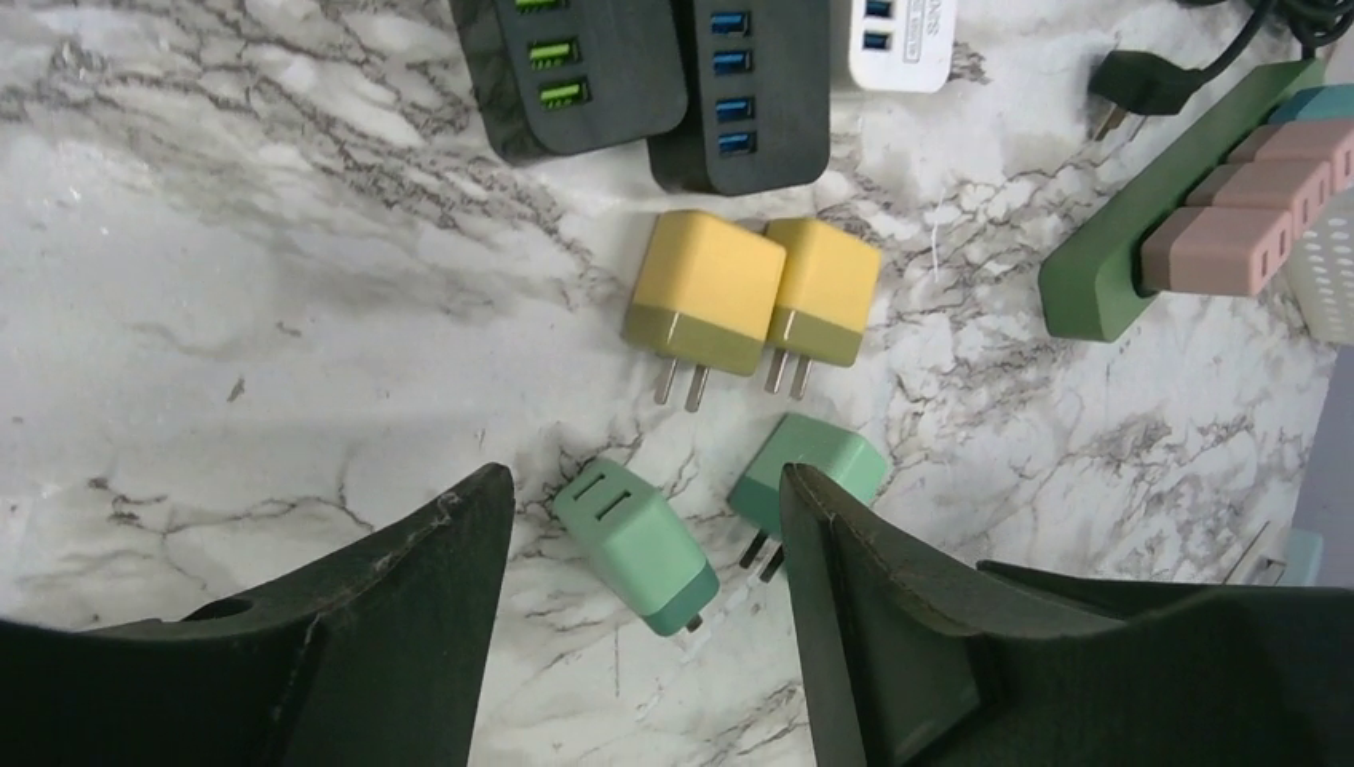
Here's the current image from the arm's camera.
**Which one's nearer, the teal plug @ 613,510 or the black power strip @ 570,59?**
the black power strip

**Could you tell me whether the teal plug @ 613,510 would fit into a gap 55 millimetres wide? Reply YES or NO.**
YES

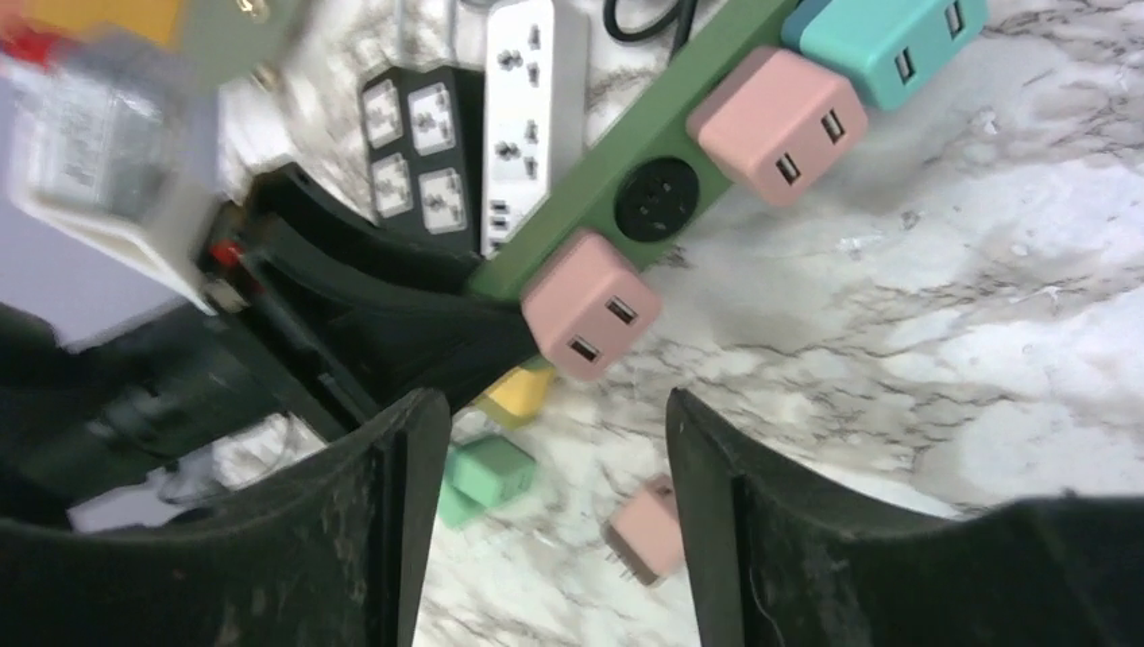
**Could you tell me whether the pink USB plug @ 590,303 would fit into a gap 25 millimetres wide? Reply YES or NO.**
NO

